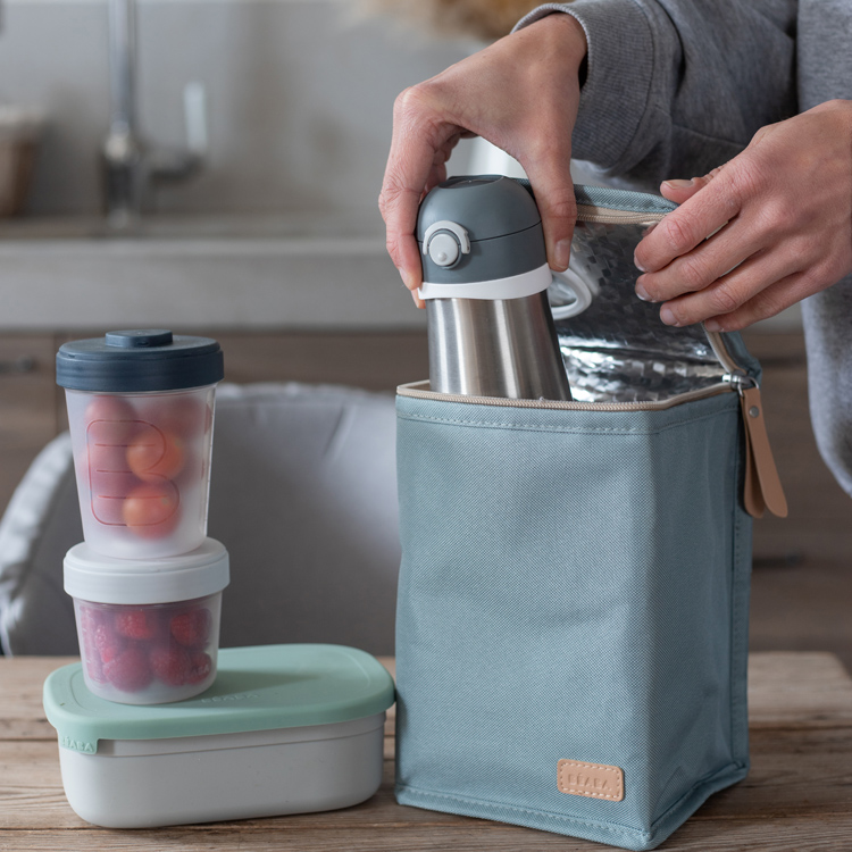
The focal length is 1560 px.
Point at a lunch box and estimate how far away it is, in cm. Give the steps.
Position in the image: (228, 740)
Endpoints: (61, 763), (382, 719)
Size in pixels = sqrt((382 - 61)^2 + (763 - 719)^2) = 324 px
True size ≈ 16.1 cm
Distance from the camera = focal length * true size / size in pixels = 1560 * 16.1 / 324 = 77.5 cm
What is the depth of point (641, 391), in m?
0.85
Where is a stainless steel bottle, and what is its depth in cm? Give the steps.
Position in the image: (487, 291)
Endpoints: (467, 177), (508, 395)
Size in pixels = sqrt((508 - 467)^2 + (395 - 177)^2) = 222 px
True size ≈ 10.7 cm
Distance from the camera = focal length * true size / size in pixels = 1560 * 10.7 / 222 = 75.2 cm
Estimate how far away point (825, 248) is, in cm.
76.5
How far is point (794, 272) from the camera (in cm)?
77.2
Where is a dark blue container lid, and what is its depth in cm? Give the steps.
Position in the image: (139, 362)
Endpoints: (56, 365), (223, 360)
Size in pixels = sqrt((223 - 56)^2 + (365 - 360)^2) = 167 px
True size ≈ 8.1 cm
Distance from the camera = focal length * true size / size in pixels = 1560 * 8.1 / 167 = 75.7 cm
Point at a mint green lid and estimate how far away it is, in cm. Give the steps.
Position in the image: (232, 696)
Endpoints: (48, 717), (392, 679)
Size in pixels = sqrt((392 - 48)^2 + (717 - 679)^2) = 346 px
True size ≈ 17.4 cm
Distance from the camera = focal length * true size / size in pixels = 1560 * 17.4 / 346 = 78.5 cm
